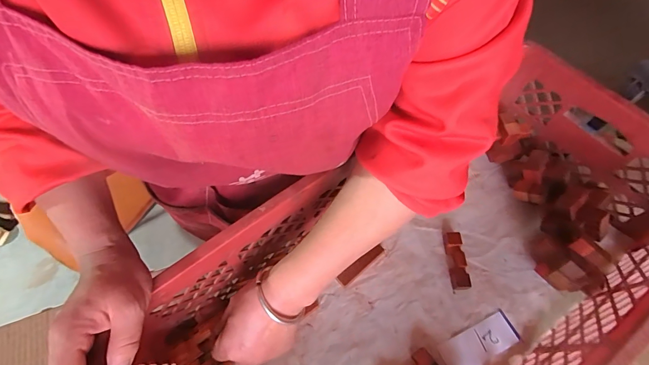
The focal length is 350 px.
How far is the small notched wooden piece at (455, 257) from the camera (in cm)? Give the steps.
Edge pixels: (450, 231), (462, 290)
Physical size ≈ 8.6 cm
Size in the image = √((462 - 450)² + (290 - 231)²) = 60 px
Depth = focal length × physical size / size in the image = 350 × 8.6 / 60 = 50.2 cm
